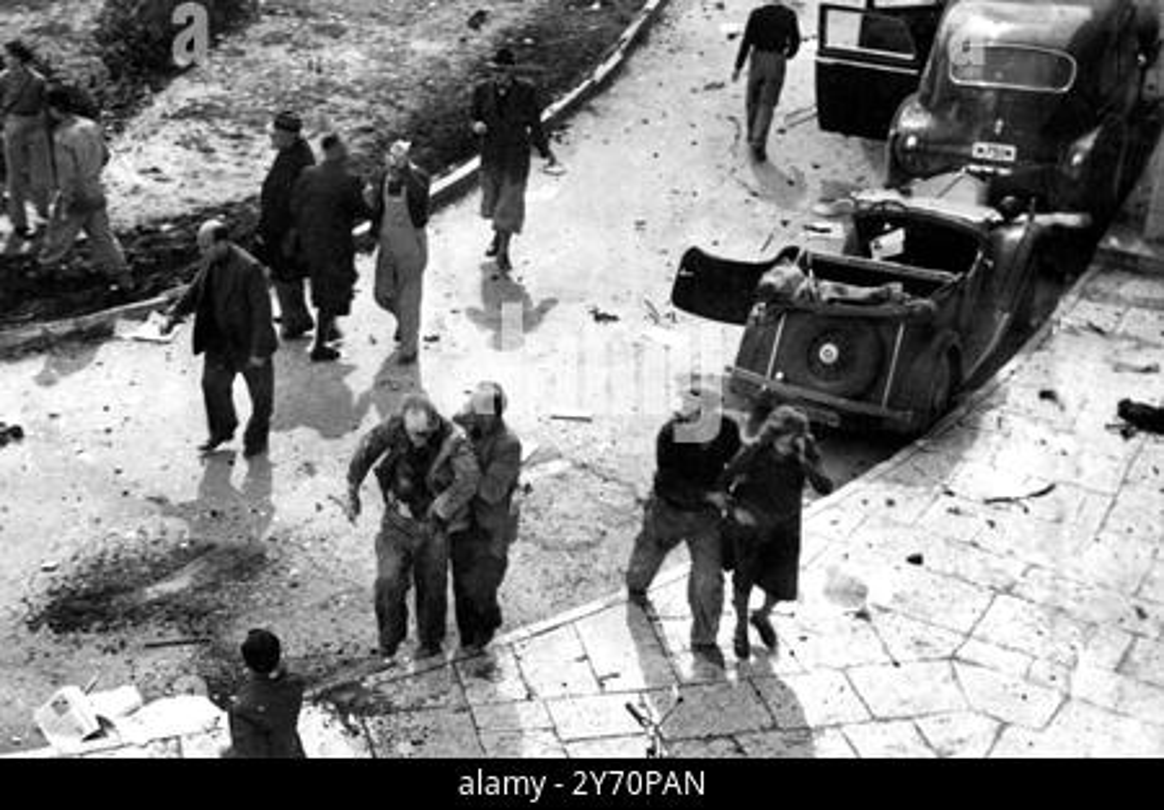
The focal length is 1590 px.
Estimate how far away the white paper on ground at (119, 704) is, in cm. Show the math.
Edges: (93, 709), (143, 697)
True size ~ 26.7 cm
Size in the image = sqrt((143 - 93)**2 + (709 - 697)**2) = 51 px
Distance from the camera = focal length * true size / size in the image = 1590 * 26.7 / 51 = 832.4 cm
